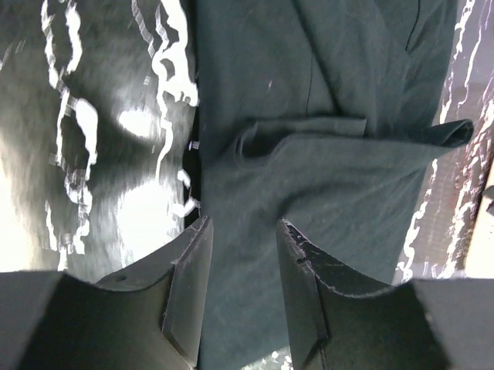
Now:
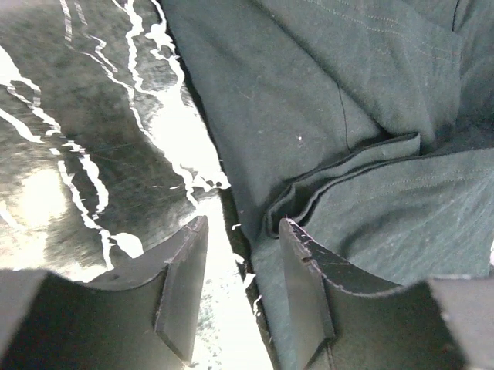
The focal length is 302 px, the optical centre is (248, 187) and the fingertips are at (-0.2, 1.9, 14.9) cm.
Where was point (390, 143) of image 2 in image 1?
[343, 119]
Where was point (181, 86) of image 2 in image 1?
out of view
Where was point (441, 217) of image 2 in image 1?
[369, 197]
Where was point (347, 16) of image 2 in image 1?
out of view
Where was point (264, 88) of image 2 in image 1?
[252, 23]
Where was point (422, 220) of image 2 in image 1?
[355, 196]
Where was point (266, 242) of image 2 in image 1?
[221, 169]
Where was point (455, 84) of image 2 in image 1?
[398, 94]
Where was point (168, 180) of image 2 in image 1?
[143, 74]
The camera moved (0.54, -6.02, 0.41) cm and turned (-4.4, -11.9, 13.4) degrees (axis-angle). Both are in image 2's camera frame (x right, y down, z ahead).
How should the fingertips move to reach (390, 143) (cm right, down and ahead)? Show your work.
Same point in image 1: (343, 119)
Lens distortion: small
Without the rotation = (343, 119) rotated by (4.4, 11.9, -13.4) degrees = (396, 56)
Shift in y = 56 - 143 = -87 px
Pixels from centre = 56 - 187 = -131 px
Depth = (focal length * move down - pixels from centre * move ahead) / shift = (302 * (-6.02) - (-131) * 0.41) / (-87) = (-1818.04 - (-53.71)) / (-87) = -1764.33 / (-87) = 20.3 cm
Right of the camera: about 9.7 cm
Down from the camera: about -3.0 cm
Offset = (right, down, depth) - fingertips = (9.7, -3.0, 20.3) - (-0.2, 1.9, 14.9) = (9.9, -4.9, 5.4) cm
If I closed now, would that point be between the fingertips? no
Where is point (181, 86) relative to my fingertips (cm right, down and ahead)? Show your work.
Same point in image 1: out of view, so can't triangulate
Depth by eye: about 15.1 cm
Right of the camera = (x - centre x) * depth / focal length = (181 - 248) * 15.1 / 302 = -3.3 cm
Down from the camera = (y - centre y) * depth / focal length = (86 - 187) * 15.1 / 302 = -5.0 cm
Offset = (right, down, depth) - fingertips = (-3.3, -5.0, 15.1) - (-0.2, 1.9, 14.9) = (-3.1, -6.9, 0.2) cm
If I closed now, would that point be between the fingertips? no
